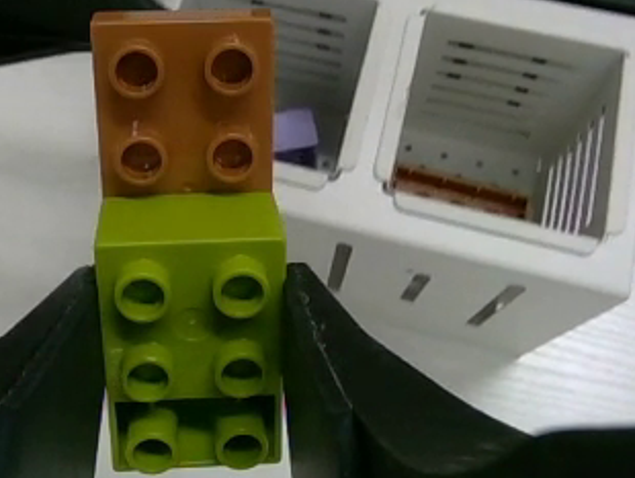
Determine whether the point at (339, 140) or the point at (279, 372) is closer to the camera. Tell me briefly.
Looks like the point at (279, 372).
Determine whether the point at (593, 50) or the point at (130, 50) is closer to the camera. Tell me briefly.
Looks like the point at (130, 50).
How far away from the viewer does the point at (158, 394) sit in centimetres? Answer in a sentence.
It's roughly 13.7 centimetres from the lens.
